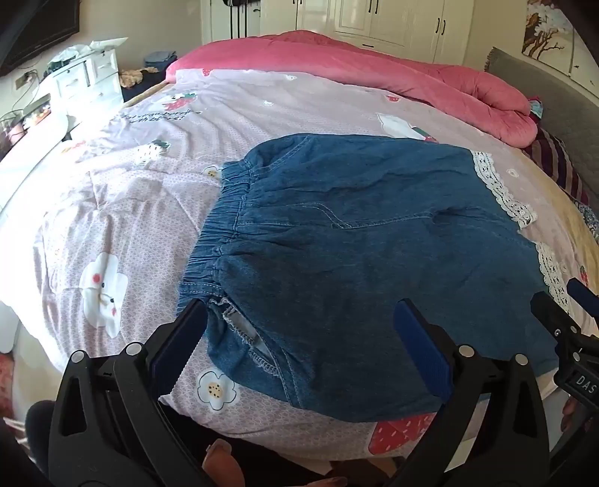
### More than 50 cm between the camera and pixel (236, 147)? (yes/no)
No.

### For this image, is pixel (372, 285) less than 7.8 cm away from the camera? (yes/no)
No.

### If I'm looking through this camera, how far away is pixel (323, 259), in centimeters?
18.3 cm.

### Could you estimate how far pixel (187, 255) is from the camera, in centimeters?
18.9 cm.

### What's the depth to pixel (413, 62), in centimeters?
83.6 cm.

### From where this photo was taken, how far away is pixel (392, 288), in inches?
6.7 in.

